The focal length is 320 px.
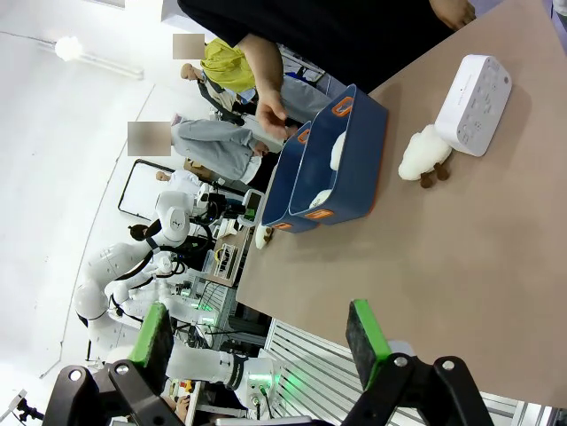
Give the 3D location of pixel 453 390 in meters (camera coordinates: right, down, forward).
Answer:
(0.052, 0.052, 0.079)

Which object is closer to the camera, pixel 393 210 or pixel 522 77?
pixel 522 77

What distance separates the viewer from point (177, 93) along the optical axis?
16.794 feet

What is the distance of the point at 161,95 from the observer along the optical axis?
16.330ft

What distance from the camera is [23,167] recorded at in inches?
146.66

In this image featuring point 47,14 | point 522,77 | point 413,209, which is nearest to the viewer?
point 522,77

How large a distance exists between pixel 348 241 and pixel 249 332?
5.924 feet

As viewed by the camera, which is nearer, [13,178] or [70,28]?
[70,28]

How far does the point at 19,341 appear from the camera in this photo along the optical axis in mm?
3381

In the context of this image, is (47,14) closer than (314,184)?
No

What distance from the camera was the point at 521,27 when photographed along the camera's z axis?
32.7 cm

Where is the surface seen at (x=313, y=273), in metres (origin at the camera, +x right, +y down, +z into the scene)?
(0.066, 0.124, 0.723)

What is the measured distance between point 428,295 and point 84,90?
567.0 centimetres

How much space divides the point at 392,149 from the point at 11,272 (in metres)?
5.254

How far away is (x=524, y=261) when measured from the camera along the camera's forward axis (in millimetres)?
276

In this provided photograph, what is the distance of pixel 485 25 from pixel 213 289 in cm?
257.5

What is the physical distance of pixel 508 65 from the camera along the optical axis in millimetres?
350

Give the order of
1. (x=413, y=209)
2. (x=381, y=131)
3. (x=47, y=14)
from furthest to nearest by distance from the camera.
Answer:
(x=47, y=14)
(x=381, y=131)
(x=413, y=209)

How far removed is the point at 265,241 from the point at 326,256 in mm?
418

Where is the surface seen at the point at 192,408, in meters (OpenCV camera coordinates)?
(-0.636, 1.315, 1.901)

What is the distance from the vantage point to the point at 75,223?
415.0cm

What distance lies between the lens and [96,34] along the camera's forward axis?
3.437m

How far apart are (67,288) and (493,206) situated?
5130 mm
